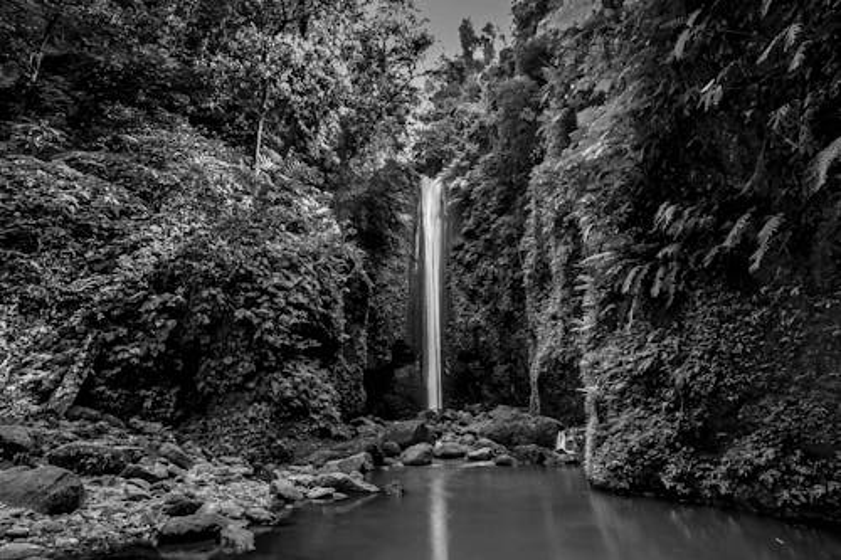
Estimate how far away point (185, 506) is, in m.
4.65
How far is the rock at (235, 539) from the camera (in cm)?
417.6
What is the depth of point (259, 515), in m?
4.97
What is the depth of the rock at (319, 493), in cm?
619.5
